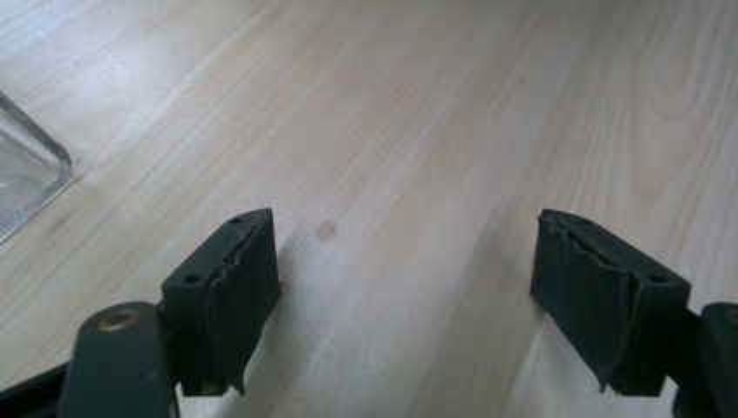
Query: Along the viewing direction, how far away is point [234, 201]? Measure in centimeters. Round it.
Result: 12 centimeters
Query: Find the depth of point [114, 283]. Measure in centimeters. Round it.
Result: 10 centimeters
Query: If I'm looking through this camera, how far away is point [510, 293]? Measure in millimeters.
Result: 104 millimeters
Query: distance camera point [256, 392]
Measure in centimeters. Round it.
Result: 9 centimeters
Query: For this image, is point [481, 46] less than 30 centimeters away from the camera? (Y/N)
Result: Y
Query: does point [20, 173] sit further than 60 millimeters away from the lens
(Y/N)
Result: Y
